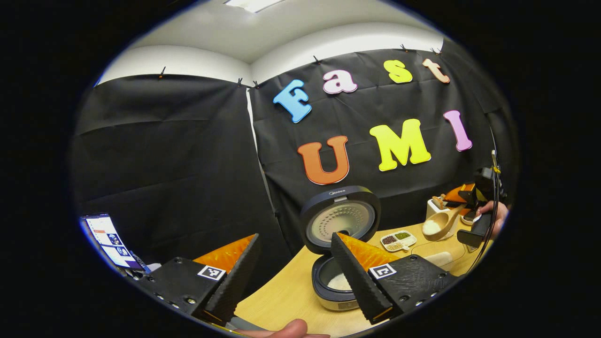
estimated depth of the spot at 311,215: 32 centimeters
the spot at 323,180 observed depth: 85 centimeters
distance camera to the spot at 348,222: 36 centimeters
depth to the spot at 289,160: 94 centimeters
